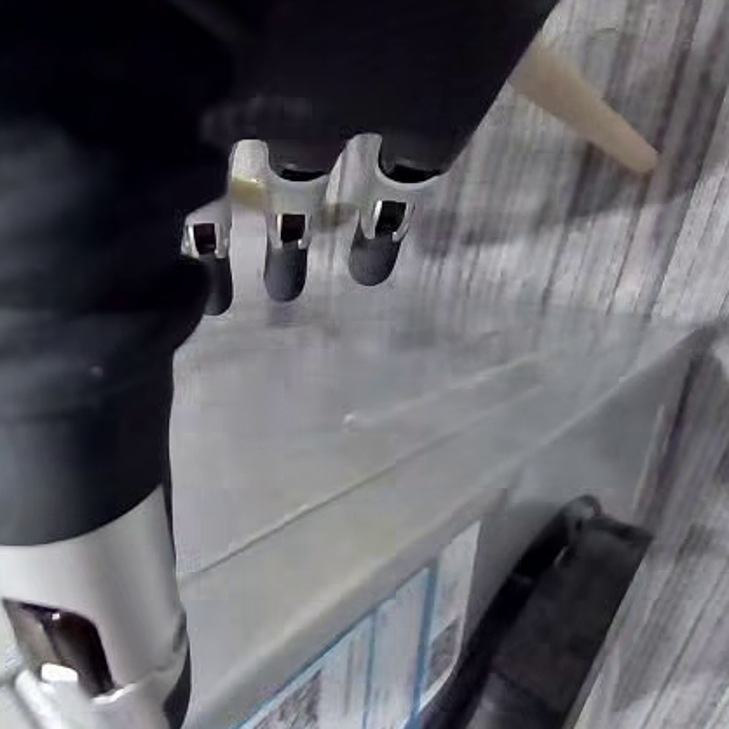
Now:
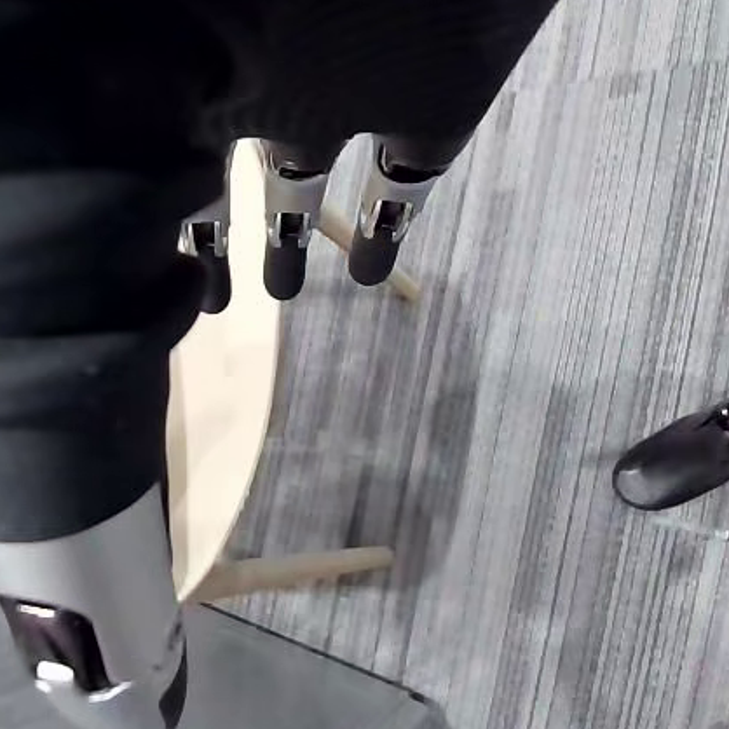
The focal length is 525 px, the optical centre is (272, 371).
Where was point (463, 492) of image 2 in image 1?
out of view
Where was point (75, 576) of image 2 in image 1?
on the gripper
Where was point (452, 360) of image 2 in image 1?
out of view
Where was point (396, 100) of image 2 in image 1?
on the gripper
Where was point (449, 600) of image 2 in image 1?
out of view
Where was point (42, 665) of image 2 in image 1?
on the gripper
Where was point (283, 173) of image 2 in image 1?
on the gripper
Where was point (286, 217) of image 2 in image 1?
on the gripper
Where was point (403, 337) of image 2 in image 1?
out of view
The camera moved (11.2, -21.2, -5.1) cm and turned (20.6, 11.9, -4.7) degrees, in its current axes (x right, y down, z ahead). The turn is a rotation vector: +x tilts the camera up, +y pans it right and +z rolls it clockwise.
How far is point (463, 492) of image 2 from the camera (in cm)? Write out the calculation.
Same point in image 1: out of view, so can't triangulate
Depth ≈ 64.0 cm
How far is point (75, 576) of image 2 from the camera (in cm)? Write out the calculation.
Same point in image 1: it moves with the camera, so can't triangulate
Depth ≈ 6.1 cm
